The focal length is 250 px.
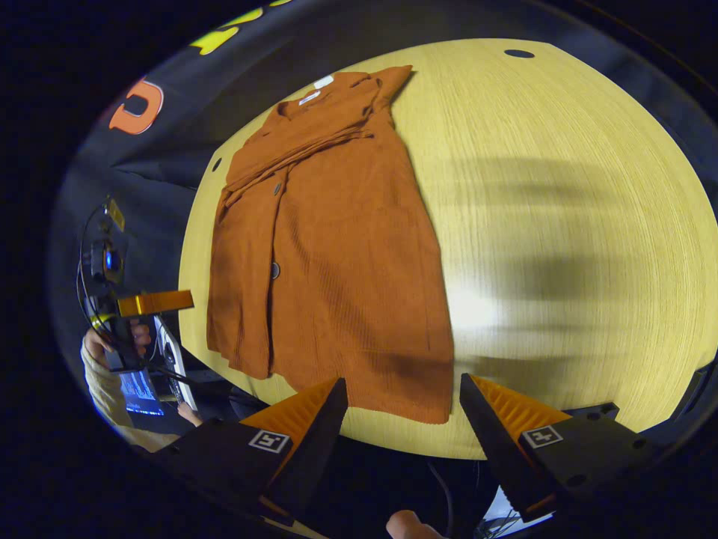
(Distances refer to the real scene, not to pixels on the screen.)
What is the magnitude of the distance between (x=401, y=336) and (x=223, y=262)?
372 millimetres

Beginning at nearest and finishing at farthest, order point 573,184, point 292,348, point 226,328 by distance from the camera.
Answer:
point 573,184
point 292,348
point 226,328

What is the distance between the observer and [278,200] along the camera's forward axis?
0.310m

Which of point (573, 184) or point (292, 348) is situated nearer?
point (573, 184)

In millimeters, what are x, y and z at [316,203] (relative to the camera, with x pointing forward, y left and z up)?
(271, 52, 88)

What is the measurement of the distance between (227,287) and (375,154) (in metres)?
0.333

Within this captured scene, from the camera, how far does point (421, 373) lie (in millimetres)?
169

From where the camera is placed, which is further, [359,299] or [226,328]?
[226,328]

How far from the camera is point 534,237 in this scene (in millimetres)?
146

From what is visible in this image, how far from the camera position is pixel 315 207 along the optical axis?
270 millimetres

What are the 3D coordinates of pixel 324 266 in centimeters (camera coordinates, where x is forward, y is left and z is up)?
(24.3, 3.6, 0.4)

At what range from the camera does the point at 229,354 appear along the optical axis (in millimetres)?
348

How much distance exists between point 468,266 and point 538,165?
0.416 ft

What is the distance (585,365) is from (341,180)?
31.3 centimetres

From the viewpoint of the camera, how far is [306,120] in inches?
13.05

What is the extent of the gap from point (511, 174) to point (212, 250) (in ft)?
1.710

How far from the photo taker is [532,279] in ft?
0.470

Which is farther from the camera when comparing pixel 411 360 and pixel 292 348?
pixel 292 348

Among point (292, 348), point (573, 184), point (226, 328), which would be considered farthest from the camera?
point (226, 328)

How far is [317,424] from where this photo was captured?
0.086m

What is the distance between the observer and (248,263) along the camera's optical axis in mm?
334

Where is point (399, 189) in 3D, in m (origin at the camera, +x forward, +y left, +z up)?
(0.210, -0.036, 0.085)
